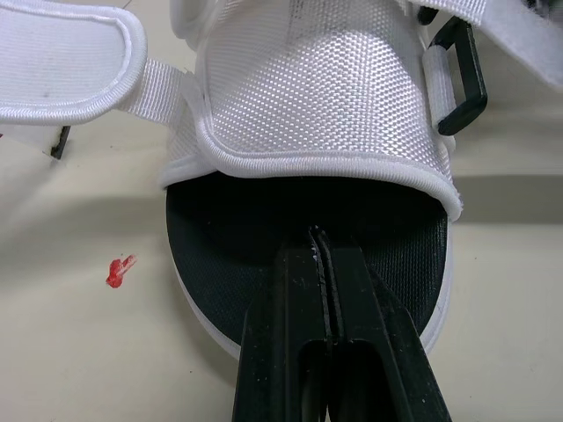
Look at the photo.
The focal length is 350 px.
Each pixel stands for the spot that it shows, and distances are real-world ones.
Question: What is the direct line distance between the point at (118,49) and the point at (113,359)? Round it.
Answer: My estimate is 0.10m.

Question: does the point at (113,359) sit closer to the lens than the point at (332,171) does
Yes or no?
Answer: no

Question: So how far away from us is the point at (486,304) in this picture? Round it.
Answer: Roughly 0.09m from the viewpoint.

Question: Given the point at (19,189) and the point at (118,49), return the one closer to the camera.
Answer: Should be the point at (118,49).

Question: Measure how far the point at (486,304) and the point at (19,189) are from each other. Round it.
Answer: Roughly 0.20m in a straight line.

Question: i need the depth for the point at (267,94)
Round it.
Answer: Estimated at 0.09m.

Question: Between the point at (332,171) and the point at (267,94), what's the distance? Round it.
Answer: It's about 0.03m.

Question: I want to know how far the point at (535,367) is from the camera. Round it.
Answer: Maybe 0.08m.

